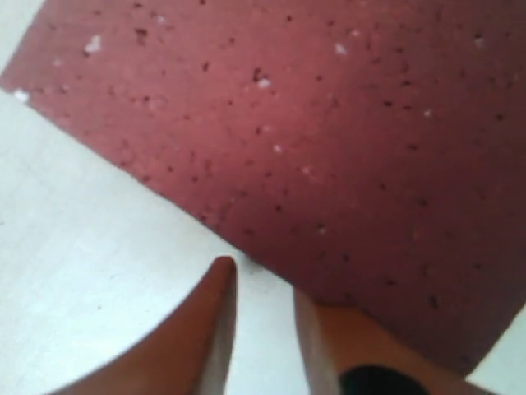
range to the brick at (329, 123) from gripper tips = 5.9 cm
